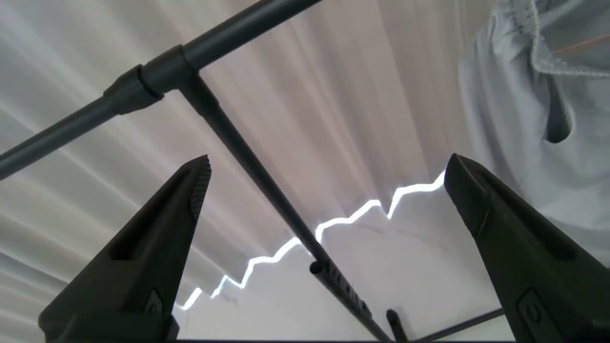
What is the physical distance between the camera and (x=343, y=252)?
1.340 meters

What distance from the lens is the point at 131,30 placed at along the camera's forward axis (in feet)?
2.525

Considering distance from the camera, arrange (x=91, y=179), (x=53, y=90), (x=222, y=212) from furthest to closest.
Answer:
1. (x=222, y=212)
2. (x=91, y=179)
3. (x=53, y=90)

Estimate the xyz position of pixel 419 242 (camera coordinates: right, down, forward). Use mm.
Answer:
(467, 278, 1218)

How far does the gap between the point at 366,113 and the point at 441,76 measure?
0.280 metres

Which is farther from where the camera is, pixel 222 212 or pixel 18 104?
pixel 222 212

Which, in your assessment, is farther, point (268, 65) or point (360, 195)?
point (360, 195)

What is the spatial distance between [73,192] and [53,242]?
267 millimetres

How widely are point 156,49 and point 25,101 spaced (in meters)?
0.381

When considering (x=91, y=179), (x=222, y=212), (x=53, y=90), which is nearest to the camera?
(x=53, y=90)

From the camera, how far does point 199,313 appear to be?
4.748 ft

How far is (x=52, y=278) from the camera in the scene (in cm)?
123.0

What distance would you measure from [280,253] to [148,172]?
695 mm

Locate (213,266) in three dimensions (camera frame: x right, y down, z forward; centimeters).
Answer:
(-39.6, 42.0, 137.6)

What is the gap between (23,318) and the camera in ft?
4.387

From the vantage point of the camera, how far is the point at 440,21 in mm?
924

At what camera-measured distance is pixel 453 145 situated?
1242 millimetres

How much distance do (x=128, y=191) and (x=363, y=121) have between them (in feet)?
2.797

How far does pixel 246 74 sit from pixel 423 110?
0.639 m

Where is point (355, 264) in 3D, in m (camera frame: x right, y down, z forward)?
(0.220, 0.381, 1.277)

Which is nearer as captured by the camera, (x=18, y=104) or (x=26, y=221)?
(x=18, y=104)

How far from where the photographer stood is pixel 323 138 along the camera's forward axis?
1.104m

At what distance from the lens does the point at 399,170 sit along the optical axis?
1.273 meters
